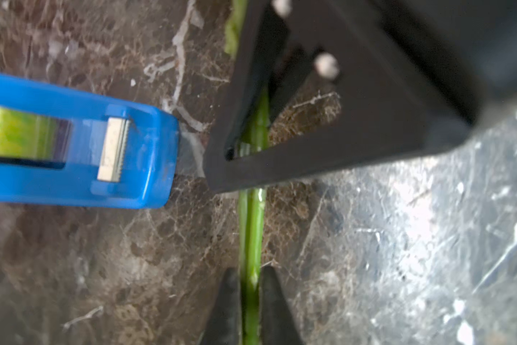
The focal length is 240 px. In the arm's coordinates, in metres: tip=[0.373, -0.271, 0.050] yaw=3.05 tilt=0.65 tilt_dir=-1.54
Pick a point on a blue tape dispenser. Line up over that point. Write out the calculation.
Blue tape dispenser: at (57, 137)
Spot straight below the gripper: (250, 277)
Gap right in the picture ≈ -0.091 m
Gap up in the picture ≈ 0.054 m
Picture right, in the arm's axes = (cos(yaw), sin(yaw)) = (cos(3.05), sin(3.05)) = (-0.996, 0.091)
Picture up, in the arm's axes = (-sin(yaw), cos(yaw)) = (-0.091, -0.996)
Move = gap right × picture right + gap up × picture up = -0.091 × (-0.996, 0.091) + 0.054 × (-0.091, -0.996) = (0.086, -0.062) m
Target = tip + move = (0.373, -0.271) + (0.086, -0.062) = (0.459, -0.333) m
Length of the move = √(0.086² + (-0.062)²) = 0.106 m
Already lined up (within 0.02 m)? 0.106 ≥ 0.02, so no
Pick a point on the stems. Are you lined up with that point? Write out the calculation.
Stems: at (251, 225)
Spot straight below the gripper: (250, 277)
Gap right in the picture ≈ 0.001 m
Gap up in the picture ≈ 0.020 m
Picture right, in the arm's axes = (cos(yaw), sin(yaw)) = (cos(3.05), sin(3.05)) = (-0.996, 0.091)
Picture up, in the arm's axes = (-sin(yaw), cos(yaw)) = (-0.091, -0.996)
Move = gap right × picture right + gap up × picture up = 0.001 × (-0.996, 0.091) + 0.020 × (-0.091, -0.996) = (-0.003, -0.020) m
Target = tip + move = (0.373, -0.271) + (-0.003, -0.020) = (0.370, -0.291) m
Length of the move = √((-0.003)² + (-0.020)²) = 0.02022 m
Lined up (within 0.02 m)? 0.02022 ≥ 0.02, so no
